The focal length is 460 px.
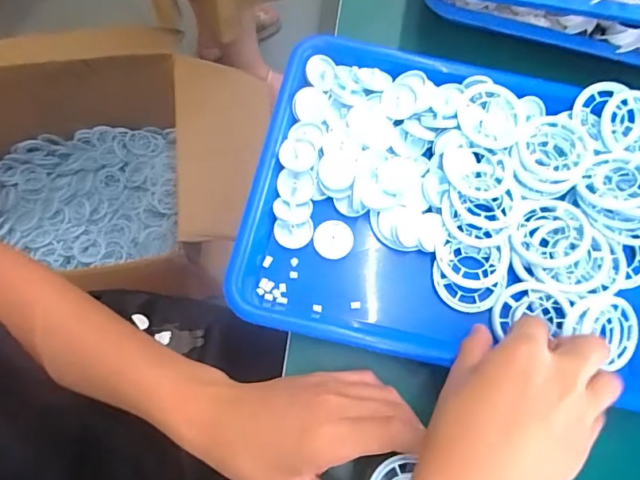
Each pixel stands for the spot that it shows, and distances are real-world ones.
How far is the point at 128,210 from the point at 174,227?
10.9 centimetres

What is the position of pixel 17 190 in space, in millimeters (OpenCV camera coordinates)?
(-677, -111, 1049)

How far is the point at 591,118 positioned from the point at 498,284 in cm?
16.9

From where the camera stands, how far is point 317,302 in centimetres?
35.6

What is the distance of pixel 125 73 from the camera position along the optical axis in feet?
2.777

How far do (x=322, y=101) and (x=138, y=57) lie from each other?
56.6 cm

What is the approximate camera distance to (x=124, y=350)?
13.13 inches

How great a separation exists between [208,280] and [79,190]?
424 millimetres

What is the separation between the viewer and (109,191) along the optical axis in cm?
103.1

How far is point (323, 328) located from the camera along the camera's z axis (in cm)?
33.1

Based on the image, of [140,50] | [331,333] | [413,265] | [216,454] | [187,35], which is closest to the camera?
[216,454]

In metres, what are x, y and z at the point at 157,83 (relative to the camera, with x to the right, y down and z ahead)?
(-0.309, -0.299, 0.879)

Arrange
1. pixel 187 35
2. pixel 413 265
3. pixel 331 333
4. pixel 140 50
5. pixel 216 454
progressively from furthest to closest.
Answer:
pixel 187 35 > pixel 140 50 > pixel 413 265 > pixel 331 333 > pixel 216 454

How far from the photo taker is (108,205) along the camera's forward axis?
1.027 m

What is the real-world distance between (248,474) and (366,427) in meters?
0.081

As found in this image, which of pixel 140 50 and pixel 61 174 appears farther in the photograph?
pixel 61 174

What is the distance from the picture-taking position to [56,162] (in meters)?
1.055

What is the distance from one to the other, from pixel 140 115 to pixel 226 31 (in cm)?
27.2

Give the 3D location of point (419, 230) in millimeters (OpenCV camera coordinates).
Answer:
(79, -7, 359)

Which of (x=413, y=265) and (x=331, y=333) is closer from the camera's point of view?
(x=331, y=333)

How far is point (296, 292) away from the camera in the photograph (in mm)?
359

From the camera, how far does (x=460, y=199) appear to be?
1.184 feet

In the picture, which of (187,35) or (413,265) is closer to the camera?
(413,265)
